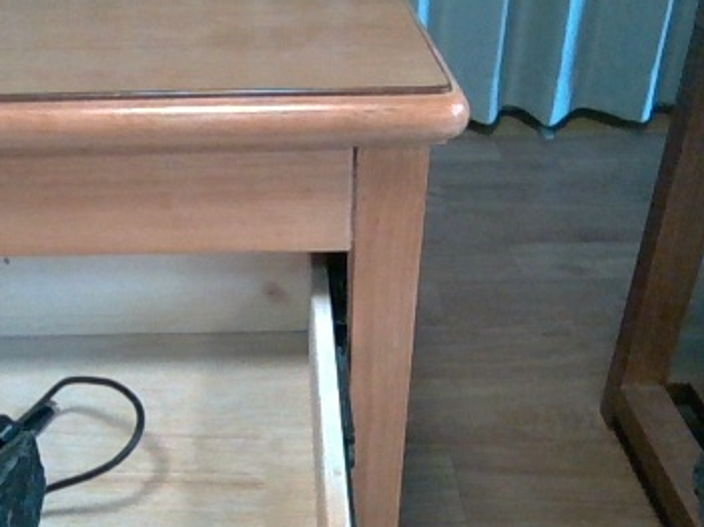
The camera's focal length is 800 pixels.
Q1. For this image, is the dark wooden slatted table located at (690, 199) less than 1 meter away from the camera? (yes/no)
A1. Yes.

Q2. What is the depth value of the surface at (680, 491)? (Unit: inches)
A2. Around 30.2 inches.

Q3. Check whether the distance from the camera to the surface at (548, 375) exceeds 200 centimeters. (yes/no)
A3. No.

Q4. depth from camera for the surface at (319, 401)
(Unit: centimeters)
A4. Around 39.3 centimeters.

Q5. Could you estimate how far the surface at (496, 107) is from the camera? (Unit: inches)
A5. Around 66.7 inches.

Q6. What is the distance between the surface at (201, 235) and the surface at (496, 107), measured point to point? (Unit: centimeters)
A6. Around 136.3 centimeters.

